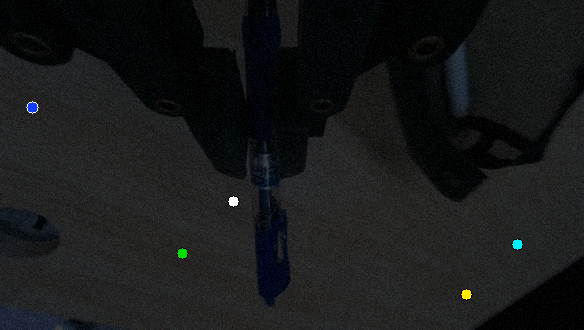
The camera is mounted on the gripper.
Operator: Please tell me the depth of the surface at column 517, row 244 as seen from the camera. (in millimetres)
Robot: I'd estimate 346 mm.
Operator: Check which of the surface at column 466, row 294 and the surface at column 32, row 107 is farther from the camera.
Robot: The surface at column 466, row 294 is more distant.
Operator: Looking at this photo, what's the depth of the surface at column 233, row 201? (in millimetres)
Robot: 235 mm.
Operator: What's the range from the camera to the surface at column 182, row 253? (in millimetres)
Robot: It's roughly 254 mm from the lens.
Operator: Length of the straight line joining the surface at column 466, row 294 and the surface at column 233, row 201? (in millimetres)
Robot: It comes to 343 mm.
